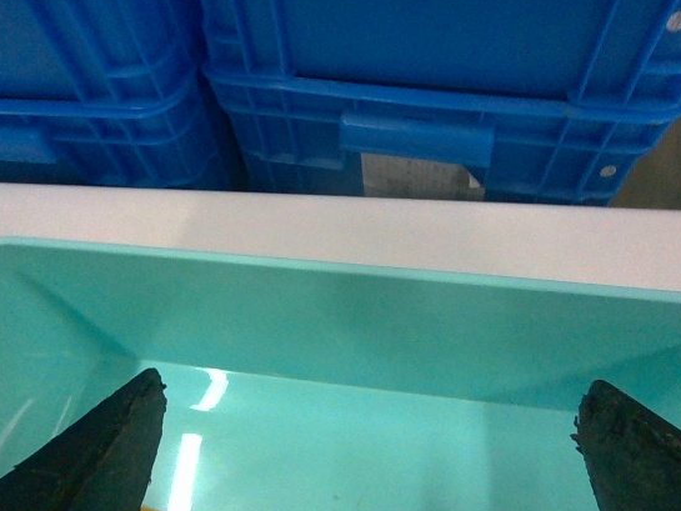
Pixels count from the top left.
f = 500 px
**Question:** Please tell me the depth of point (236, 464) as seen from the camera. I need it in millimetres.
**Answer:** Roughly 249 millimetres.

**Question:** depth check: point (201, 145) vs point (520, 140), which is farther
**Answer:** Point (201, 145).

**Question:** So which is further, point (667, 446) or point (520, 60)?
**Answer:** Point (520, 60).

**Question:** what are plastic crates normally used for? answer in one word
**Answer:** storage

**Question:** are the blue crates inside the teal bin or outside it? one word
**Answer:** outside

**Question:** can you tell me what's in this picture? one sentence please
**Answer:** a close-up view into a shiny teal bin with two black gripper fingers at the bottom corners, and blue plastic crates behind it past a pale strip.

